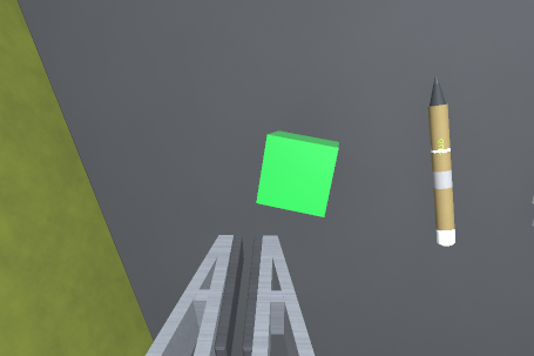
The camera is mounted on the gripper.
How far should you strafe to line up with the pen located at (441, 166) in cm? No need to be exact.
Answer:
9 cm to the right.
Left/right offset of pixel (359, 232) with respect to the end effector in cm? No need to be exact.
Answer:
5 cm to the right.
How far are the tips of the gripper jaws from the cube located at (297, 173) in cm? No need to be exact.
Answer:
8 cm.
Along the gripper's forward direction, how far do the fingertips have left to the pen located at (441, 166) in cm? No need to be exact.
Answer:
9 cm.
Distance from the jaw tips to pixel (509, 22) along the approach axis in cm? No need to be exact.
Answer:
12 cm.
